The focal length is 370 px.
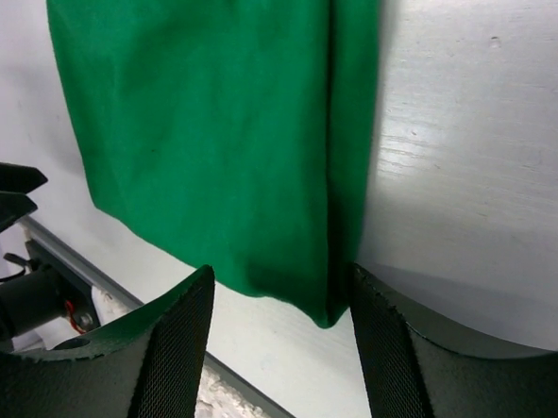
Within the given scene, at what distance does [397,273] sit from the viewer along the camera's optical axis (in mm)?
133

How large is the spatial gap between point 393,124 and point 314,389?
5.58 inches

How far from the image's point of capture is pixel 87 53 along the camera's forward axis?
0.198 meters

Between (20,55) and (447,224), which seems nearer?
(447,224)

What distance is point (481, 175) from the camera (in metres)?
0.104

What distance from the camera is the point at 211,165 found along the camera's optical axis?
168 millimetres

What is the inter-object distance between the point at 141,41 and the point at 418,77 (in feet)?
0.390

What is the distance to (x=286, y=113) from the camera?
12.9 centimetres

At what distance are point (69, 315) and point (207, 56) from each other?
1.339ft

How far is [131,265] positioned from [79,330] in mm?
209

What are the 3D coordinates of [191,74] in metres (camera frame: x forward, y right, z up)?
(0.159, -0.037, 0.057)

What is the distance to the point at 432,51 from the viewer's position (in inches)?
4.06

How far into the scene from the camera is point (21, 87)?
343 millimetres

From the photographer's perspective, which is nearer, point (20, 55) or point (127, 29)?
point (127, 29)

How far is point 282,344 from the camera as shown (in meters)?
0.196

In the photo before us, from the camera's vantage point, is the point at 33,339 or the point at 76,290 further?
the point at 33,339

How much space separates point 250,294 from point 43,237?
0.388 meters

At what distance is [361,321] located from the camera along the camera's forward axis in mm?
125

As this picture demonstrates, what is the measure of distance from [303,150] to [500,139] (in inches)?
2.34

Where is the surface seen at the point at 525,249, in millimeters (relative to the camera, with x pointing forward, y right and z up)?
(102, 69, -11)

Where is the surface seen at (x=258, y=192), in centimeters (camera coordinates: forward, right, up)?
(15.0, -0.8, 0.6)

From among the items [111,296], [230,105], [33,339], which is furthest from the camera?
[33,339]

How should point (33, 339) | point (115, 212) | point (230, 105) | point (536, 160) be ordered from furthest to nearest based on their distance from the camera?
point (33, 339), point (115, 212), point (230, 105), point (536, 160)
